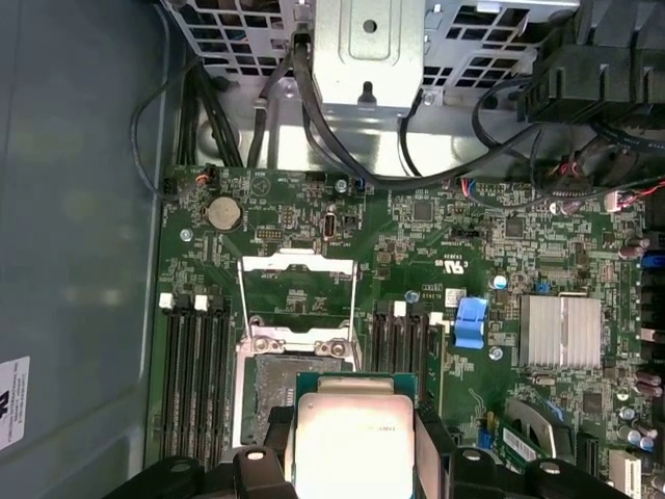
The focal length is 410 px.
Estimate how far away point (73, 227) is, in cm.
16.8
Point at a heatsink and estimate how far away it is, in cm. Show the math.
Location: (562, 326)
Opposite edges: (521, 330), (601, 333)
Apparent span = √((601 - 521)² + (333 - 330)²) = 80 px
Real span ≈ 4.8 cm
Distance = focal length × real span / apparent span = 410 × 4.8 / 80 = 24.6 cm
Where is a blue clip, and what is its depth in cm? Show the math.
Location: (470, 322)
Opposite edges: (467, 347), (472, 297)
Apparent span = √((472 - 467)² + (347 - 297)²) = 50 px
Real span ≈ 3.0 cm
Distance = focal length × real span / apparent span = 410 × 3.0 / 50 = 24.6 cm
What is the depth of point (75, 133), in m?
0.164
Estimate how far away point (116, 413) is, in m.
0.217
